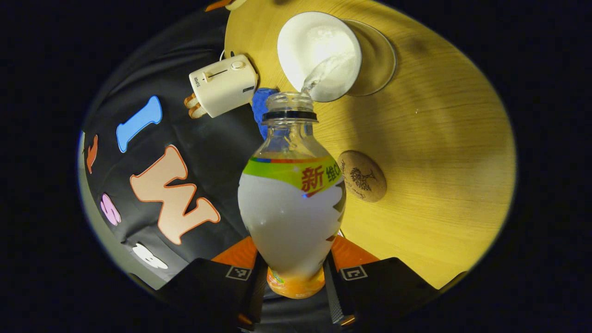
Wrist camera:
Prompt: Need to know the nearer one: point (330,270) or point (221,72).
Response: Point (330,270)

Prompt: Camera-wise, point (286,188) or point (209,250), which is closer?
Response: Point (286,188)

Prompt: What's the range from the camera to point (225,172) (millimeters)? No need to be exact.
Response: Approx. 593 mm

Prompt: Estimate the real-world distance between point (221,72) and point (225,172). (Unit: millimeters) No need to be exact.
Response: Approx. 457 mm

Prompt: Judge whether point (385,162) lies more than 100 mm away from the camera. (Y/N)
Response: Y

